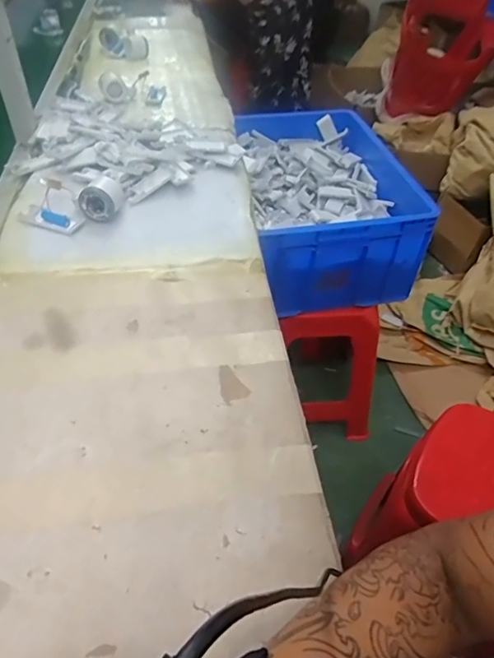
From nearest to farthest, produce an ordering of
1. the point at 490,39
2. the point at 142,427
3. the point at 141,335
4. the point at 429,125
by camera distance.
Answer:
the point at 142,427
the point at 141,335
the point at 490,39
the point at 429,125

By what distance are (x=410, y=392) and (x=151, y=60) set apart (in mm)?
1199

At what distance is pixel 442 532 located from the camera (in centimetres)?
38.8

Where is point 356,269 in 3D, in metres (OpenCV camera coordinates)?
(0.219, -0.120, 0.970)

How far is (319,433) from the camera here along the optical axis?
1.308 metres

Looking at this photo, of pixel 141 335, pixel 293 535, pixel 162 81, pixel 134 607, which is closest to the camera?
pixel 134 607

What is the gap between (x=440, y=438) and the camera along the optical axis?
0.806m

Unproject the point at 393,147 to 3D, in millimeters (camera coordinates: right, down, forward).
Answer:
(603, -745, 1980)

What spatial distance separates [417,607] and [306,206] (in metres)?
0.913

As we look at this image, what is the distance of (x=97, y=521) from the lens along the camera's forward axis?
0.438m

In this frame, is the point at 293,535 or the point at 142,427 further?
the point at 142,427

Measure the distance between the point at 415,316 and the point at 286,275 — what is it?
0.800 meters

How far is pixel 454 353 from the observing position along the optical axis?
58.98 inches

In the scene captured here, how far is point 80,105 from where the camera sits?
1041mm

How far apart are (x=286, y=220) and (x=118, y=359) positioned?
1.887 feet

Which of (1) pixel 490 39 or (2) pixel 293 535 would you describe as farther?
(1) pixel 490 39

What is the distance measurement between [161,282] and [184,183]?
24.8 centimetres

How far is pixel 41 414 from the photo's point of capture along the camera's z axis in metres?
0.522

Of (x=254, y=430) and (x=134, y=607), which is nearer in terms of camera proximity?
(x=134, y=607)

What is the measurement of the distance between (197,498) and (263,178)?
820mm

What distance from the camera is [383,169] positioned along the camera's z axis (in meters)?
1.089

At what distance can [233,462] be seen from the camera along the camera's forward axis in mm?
481

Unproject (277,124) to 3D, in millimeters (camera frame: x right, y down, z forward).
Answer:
(79, -522, 1232)
